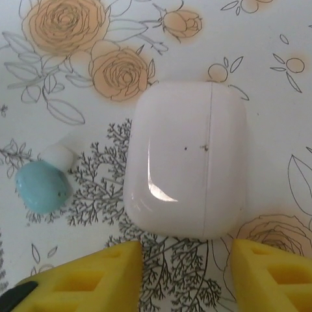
Operator: Using the camera on the wrist, should the hand be nudged up or down to point right at the white case near (x=184, y=159)?
Robot: Up.
Operator: Give the horizontal offset in the image from the fingertips to the pale blue earbud near (x=42, y=188).
Robot: Left by 2 inches.
Operator: up or down in the picture so the gripper points at the pale blue earbud near (x=42, y=188)
Robot: Up.
